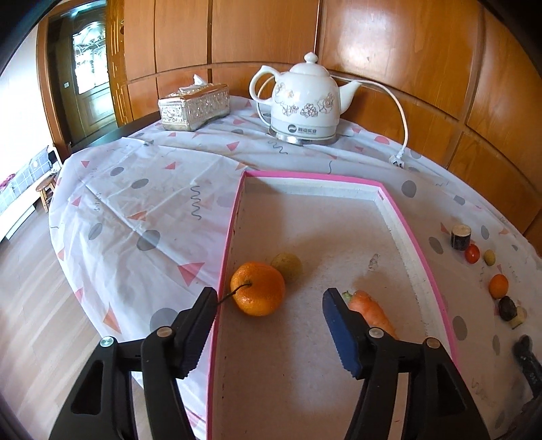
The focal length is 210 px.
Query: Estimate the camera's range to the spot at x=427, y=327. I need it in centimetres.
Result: 14.0 centimetres
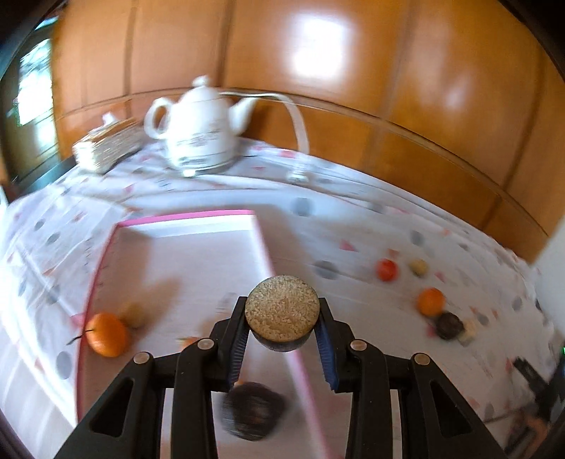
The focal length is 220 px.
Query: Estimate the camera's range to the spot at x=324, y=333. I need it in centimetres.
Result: 8.5 centimetres
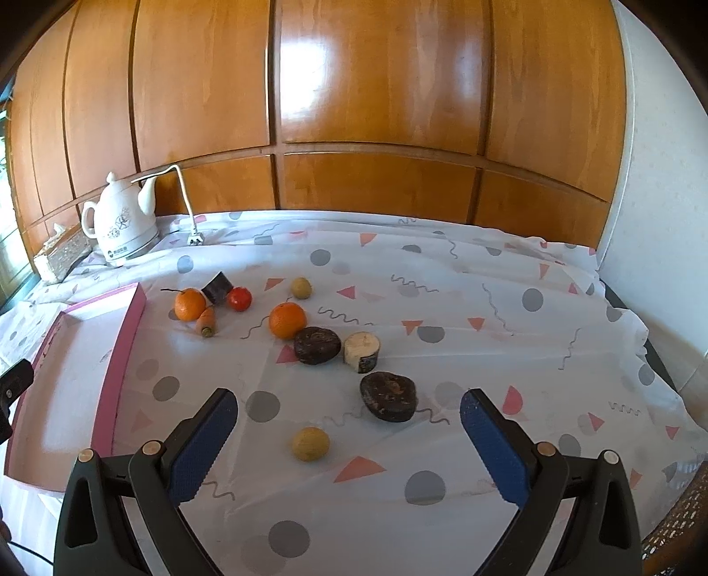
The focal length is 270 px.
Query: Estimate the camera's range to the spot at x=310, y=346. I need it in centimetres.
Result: 24.4 centimetres
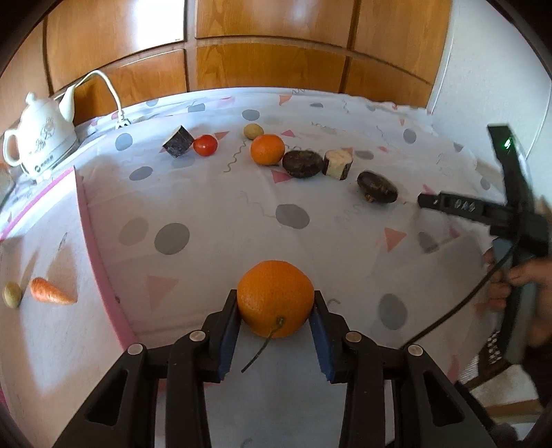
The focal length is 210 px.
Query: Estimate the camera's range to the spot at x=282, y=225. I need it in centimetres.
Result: 17.5 centimetres
